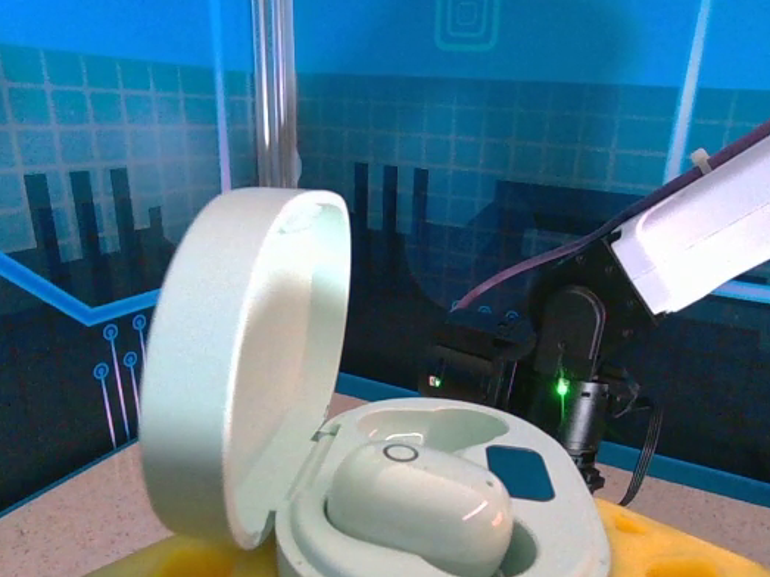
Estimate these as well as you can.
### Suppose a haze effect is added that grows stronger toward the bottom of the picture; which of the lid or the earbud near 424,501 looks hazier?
The earbud.

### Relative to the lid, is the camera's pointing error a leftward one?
No.

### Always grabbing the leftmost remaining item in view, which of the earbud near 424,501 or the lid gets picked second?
The earbud.

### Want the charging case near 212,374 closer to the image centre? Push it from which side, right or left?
Left.

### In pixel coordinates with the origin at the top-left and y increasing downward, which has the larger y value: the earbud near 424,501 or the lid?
The earbud.

